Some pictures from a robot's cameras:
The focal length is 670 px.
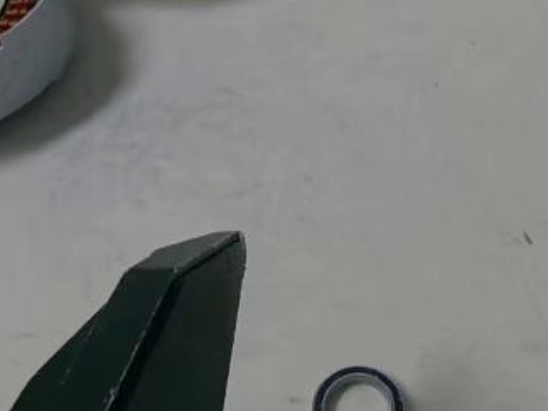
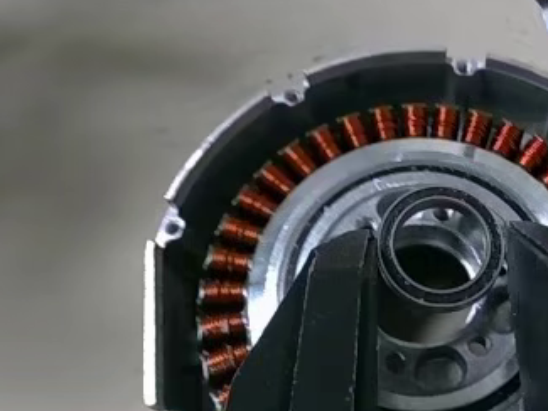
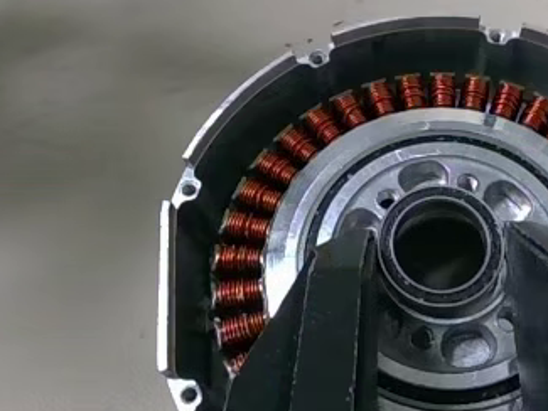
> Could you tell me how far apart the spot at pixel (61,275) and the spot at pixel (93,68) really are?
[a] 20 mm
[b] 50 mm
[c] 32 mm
b
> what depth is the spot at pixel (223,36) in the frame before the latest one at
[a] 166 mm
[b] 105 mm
a
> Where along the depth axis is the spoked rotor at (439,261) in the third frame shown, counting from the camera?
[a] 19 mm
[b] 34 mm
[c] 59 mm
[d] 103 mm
d
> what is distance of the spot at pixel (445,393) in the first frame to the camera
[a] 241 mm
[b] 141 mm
b
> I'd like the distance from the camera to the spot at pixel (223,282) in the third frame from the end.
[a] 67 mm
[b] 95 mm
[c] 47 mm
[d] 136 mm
b
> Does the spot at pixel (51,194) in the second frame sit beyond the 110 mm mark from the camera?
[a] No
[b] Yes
b
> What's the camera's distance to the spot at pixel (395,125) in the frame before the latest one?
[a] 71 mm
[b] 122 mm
b
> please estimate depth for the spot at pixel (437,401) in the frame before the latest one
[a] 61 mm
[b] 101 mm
b
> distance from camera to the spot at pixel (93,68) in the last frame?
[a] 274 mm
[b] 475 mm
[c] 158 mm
c
